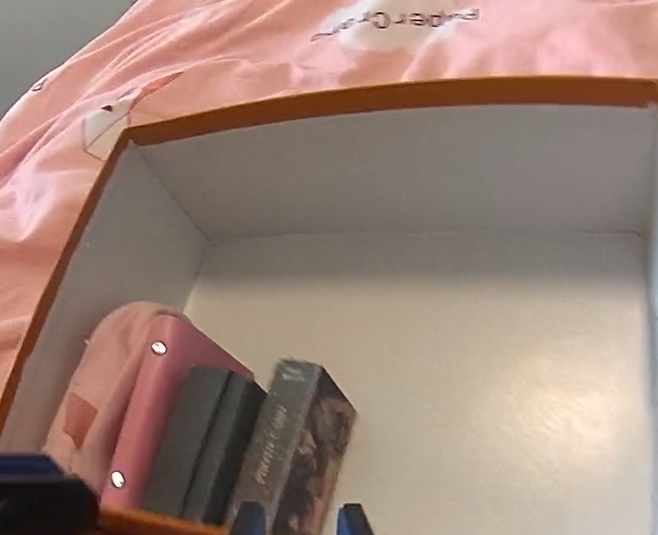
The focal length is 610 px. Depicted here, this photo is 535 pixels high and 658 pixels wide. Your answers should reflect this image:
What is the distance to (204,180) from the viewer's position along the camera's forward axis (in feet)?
1.21

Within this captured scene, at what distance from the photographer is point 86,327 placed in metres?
0.31

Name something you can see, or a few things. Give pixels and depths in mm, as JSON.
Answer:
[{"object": "dark photo card box", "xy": [302, 452], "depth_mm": 259}, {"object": "pink case", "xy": [156, 421], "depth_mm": 266}, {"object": "pink pouch", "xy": [99, 385], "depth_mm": 275}, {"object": "black box", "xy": [203, 443], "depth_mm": 251}]

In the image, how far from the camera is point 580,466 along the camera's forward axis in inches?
10.32

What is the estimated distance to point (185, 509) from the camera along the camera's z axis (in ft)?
0.77

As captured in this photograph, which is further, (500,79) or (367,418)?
(367,418)

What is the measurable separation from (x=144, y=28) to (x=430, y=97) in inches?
23.70

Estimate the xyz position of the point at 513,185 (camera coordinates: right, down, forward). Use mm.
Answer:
(100, -47, 323)

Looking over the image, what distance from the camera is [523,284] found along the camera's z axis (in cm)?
33.1

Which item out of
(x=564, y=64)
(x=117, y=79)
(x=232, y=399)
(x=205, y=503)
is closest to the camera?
(x=205, y=503)

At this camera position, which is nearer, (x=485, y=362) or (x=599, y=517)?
(x=599, y=517)

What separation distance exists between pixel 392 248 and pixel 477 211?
5.8cm

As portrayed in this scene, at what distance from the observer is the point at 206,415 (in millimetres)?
259

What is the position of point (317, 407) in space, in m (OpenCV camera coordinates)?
(-0.005, 0.064, 0.274)

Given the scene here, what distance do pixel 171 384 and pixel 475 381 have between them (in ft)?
0.50

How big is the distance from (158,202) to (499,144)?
20.7 cm

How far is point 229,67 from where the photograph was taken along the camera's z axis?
568mm

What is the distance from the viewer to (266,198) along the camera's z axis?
14.86 inches
